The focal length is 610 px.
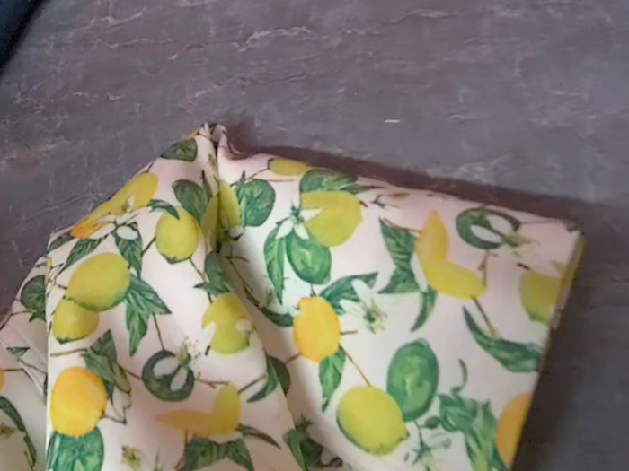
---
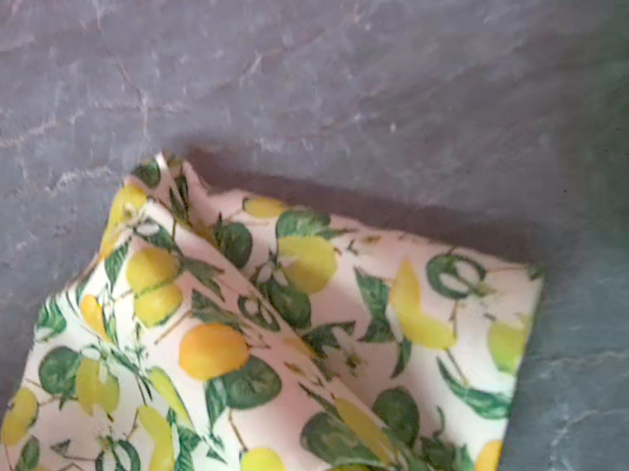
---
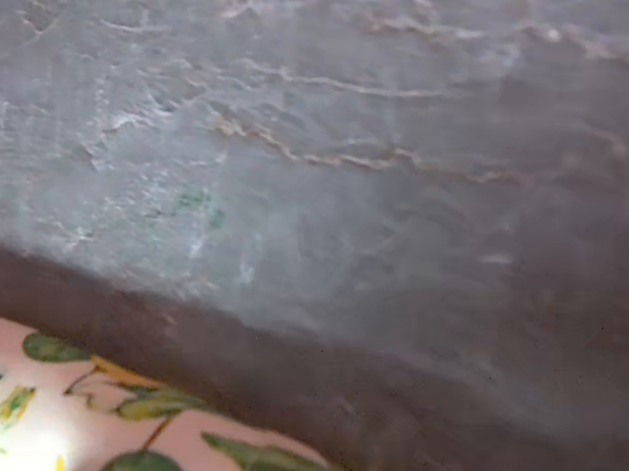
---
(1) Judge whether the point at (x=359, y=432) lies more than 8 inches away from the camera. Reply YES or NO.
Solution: NO
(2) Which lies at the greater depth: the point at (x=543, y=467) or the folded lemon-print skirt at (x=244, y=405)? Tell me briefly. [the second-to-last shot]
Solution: Farther: the point at (x=543, y=467)
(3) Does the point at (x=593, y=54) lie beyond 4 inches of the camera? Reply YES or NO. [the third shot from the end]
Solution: YES
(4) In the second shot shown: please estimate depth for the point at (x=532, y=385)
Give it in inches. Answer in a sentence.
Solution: It's 9.4 inches away.
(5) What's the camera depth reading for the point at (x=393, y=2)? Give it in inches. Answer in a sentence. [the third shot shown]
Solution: I'd estimate 4.4 inches.
